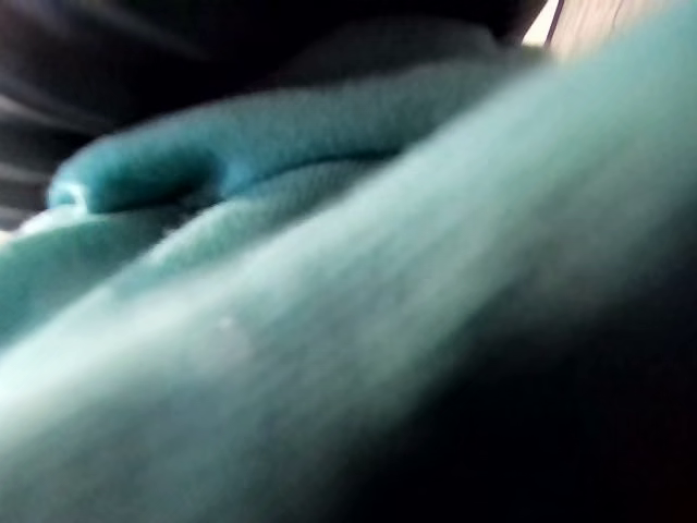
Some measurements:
Of the two, point (125, 315) and point (402, 205), the farther is point (402, 205).
The depth of point (565, 187) is 6 centimeters.
The distance between the lens and point (616, 315) is 6 centimeters.
Point (535, 213) lies at roughly 6 centimeters from the camera.
The distance from the camera to point (505, 119) is 7 centimeters.
As far as I can tell, point (600, 153) is 6 centimeters from the camera.
From point (402, 205) to point (600, 153) it is 4 centimeters.
